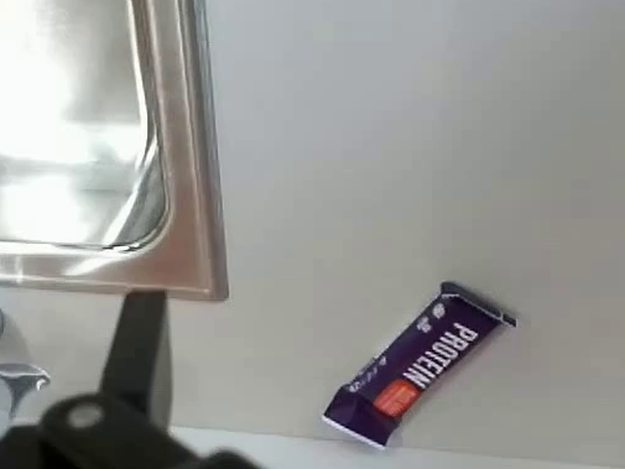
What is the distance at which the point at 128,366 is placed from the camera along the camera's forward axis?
0.13 metres

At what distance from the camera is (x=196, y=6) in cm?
47.9

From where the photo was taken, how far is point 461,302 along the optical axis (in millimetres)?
564

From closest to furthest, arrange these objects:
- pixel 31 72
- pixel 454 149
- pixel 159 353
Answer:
pixel 159 353 < pixel 454 149 < pixel 31 72

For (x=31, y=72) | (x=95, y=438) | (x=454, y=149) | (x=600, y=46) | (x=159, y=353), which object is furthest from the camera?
(x=31, y=72)

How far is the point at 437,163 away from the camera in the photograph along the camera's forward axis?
519 mm

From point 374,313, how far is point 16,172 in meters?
0.28

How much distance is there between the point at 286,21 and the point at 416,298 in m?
0.20

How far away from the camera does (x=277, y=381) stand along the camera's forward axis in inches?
24.93

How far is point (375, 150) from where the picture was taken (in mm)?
518

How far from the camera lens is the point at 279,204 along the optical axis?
21.57 inches

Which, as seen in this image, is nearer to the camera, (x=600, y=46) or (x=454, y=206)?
(x=600, y=46)

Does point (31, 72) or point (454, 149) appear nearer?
point (454, 149)

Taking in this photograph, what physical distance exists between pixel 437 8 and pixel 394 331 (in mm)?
219

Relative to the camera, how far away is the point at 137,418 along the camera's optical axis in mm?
115

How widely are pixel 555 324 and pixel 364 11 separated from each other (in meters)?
0.23

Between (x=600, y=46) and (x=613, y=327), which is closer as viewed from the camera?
(x=600, y=46)

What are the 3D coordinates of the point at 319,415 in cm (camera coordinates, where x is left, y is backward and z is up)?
(-0.4, -64.7, -12.8)

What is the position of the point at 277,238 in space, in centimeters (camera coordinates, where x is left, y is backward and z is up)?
(2.2, -56.1, -0.2)

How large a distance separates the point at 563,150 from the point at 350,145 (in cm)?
11.5

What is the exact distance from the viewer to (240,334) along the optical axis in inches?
24.07

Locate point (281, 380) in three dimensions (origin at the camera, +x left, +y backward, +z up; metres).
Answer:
(0.022, -0.633, -0.102)

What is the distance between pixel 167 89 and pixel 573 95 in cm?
21.8
